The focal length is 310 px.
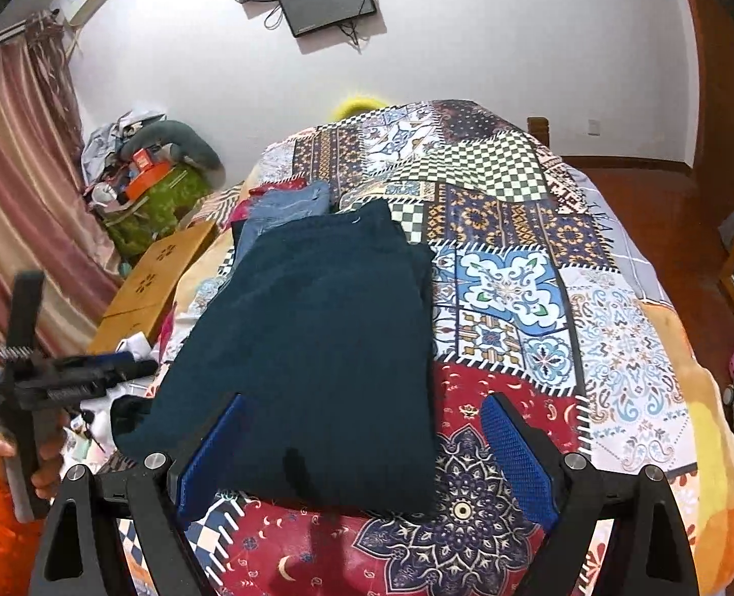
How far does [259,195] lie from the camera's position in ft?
2.409

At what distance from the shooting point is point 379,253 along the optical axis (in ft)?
0.916

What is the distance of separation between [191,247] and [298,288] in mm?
683

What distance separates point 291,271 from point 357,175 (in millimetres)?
488

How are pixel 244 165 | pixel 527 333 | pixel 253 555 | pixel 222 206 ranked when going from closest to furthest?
pixel 253 555 → pixel 527 333 → pixel 222 206 → pixel 244 165

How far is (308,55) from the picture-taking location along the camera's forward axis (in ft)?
3.778

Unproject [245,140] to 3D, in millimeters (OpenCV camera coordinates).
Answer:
(-663, -882, 1494)

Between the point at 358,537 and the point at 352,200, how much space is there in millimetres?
428

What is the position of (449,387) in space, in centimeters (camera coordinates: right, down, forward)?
(6.2, 6.6, 22.2)

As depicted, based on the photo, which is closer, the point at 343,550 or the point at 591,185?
the point at 343,550

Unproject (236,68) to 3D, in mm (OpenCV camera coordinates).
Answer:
(-653, -1180, 1180)

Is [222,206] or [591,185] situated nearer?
[591,185]

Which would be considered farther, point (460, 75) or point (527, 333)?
point (460, 75)

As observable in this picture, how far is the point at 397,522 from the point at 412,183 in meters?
0.438

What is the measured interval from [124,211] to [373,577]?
1872 mm

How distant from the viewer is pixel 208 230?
823 millimetres

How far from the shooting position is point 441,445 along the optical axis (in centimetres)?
17.9

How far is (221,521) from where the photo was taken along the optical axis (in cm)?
13.7

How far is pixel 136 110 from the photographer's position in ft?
4.122

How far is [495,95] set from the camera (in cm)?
122.1

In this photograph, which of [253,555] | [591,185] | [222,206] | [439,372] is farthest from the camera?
[222,206]

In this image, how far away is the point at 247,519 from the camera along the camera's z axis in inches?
5.46
